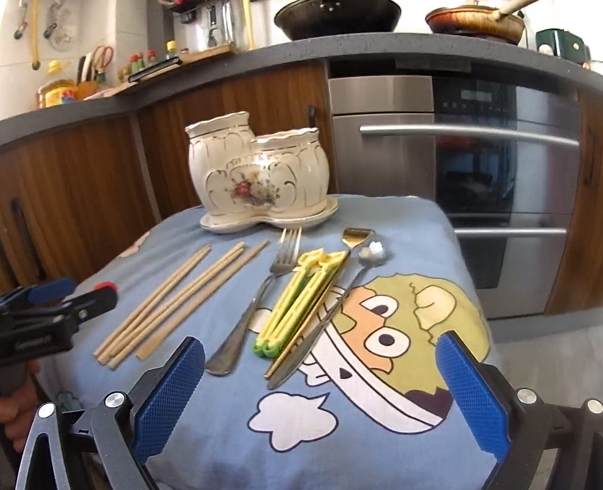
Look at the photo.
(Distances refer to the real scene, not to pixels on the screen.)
Checking: how far is point column 239, row 208 from point column 172, row 277? Reply in plain English. distance from point column 239, row 208 to point column 172, row 277 is roughly 11.8 cm
Checking: how far is point column 336, row 388 from point column 175, row 309? Reply in plain English. distance from point column 336, row 388 to point column 175, row 309 is roughly 15.9 cm
Checking: how far is point column 548, row 131 from point column 155, row 69? Reply in plain English. distance from point column 548, row 131 to point column 155, row 69 is roughly 82.0 cm
depth check: point column 239, row 208 beyond point column 155, row 69? True or false? false
